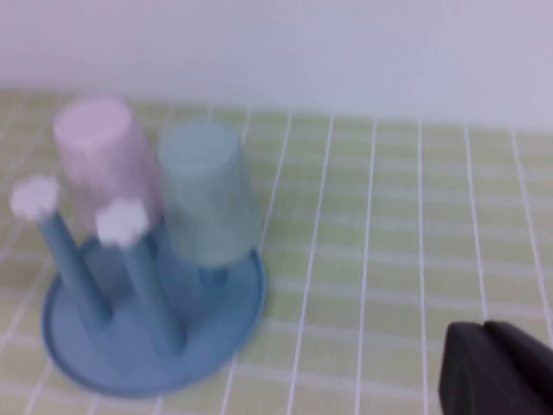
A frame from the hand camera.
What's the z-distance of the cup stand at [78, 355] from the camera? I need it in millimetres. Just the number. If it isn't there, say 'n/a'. 420
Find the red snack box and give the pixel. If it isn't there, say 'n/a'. n/a
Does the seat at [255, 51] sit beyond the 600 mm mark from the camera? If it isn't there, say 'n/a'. n/a
